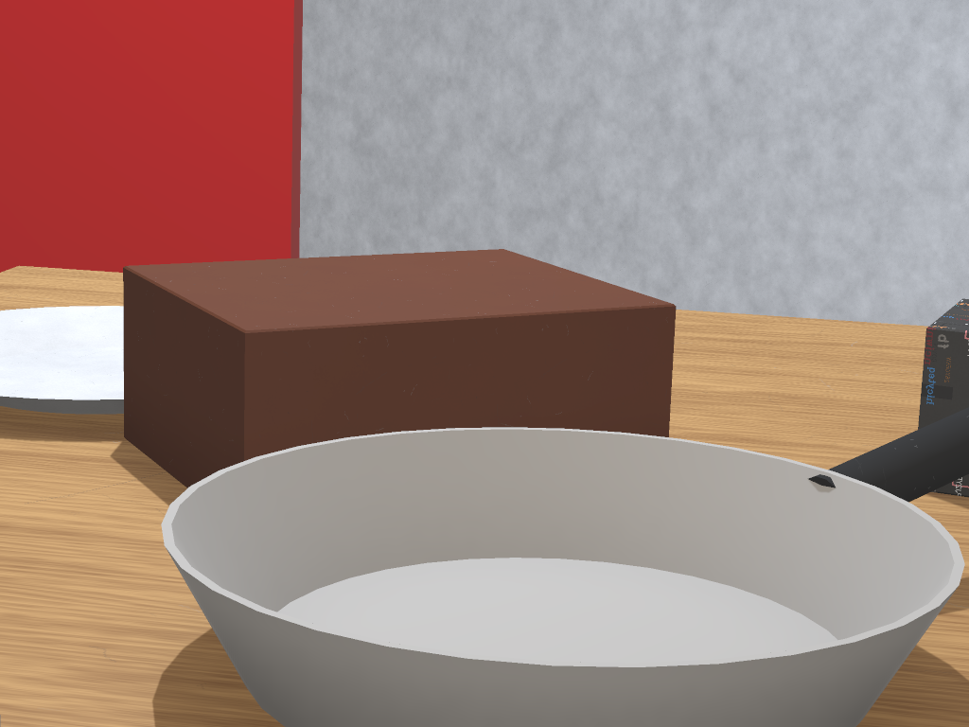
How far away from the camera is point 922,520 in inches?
23.95

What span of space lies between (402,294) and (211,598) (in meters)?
0.278

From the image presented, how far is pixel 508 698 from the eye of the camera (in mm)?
482

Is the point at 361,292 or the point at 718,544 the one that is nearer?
the point at 718,544

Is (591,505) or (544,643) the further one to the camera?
(591,505)

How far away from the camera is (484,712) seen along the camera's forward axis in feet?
1.596

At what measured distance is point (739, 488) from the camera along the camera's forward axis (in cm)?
67.7

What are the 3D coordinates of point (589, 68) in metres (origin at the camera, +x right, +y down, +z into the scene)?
(0.229, -0.646, 4.240)

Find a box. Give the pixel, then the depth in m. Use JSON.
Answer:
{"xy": [380, 352], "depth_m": 0.727}

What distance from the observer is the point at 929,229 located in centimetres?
366.4

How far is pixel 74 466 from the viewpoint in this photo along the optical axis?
0.801m

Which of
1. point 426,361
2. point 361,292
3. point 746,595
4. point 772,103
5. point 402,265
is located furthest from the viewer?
point 772,103

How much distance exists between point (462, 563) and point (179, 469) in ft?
0.510

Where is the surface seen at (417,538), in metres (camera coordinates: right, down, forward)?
(-0.023, 0.061, 0.680)

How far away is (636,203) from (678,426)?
3.315 meters

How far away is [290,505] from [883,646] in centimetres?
22.4

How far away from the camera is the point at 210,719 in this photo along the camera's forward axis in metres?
0.546

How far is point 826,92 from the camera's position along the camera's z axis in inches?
149.42
